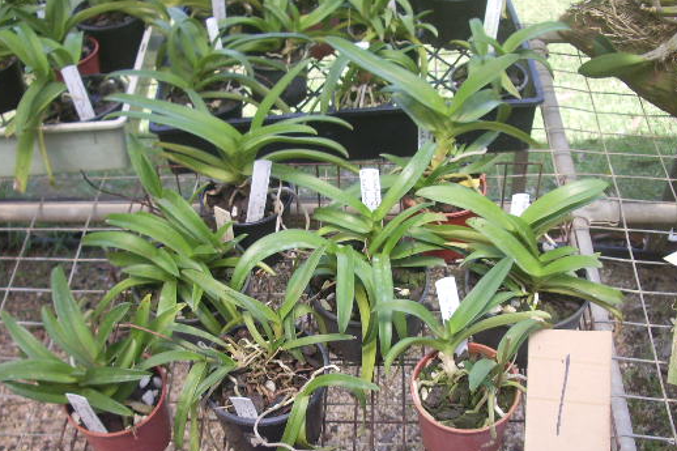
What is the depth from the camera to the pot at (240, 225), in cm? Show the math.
Opposite edges: (202, 209), (290, 209)
Actual size across the view ≈ 10.7 cm
Size in pixels = 290 - 202 = 88 px
Focal length ≈ 850 px
Depth = focal length × actual size / size in pixels = 850 × 10.7 / 88 = 103.4 cm
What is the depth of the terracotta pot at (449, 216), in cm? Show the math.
Opposite edges: (403, 206), (486, 180)
Actual size across the view ≈ 10.4 cm
Size in pixels = √((486 - 403)² + (206 - 180)²) = 87 px
Depth = focal length × actual size / size in pixels = 850 × 10.4 / 87 = 101.6 cm
